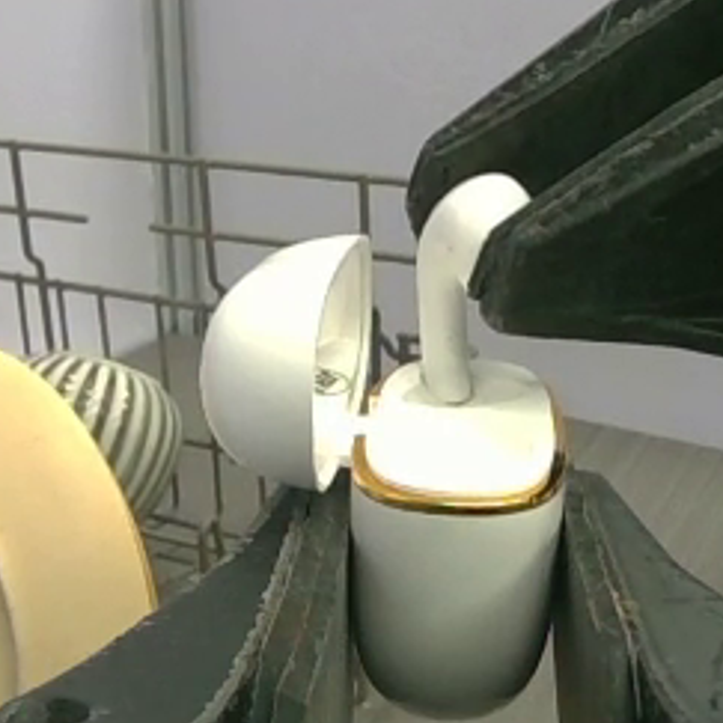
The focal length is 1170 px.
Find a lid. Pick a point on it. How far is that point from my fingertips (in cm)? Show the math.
Where the fingertips would meet: at (455, 492), depth ≈ 14.9 cm
Lid: at (290, 334), depth ≈ 11.8 cm
Forward = object depth − fingertip depth = 11.8 − 14.9 = -3.1 cm
Right of the fingertips ≈ -1.6 cm
Down from the fingertips ≈ -2.0 cm
Total distance = √(forward² + right² + down²) = √((-3.1)² + (-1.6)² + (-2.0)²) = 4.0 cm
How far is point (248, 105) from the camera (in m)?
0.993
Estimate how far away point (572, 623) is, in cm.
10.5
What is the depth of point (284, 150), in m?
0.989
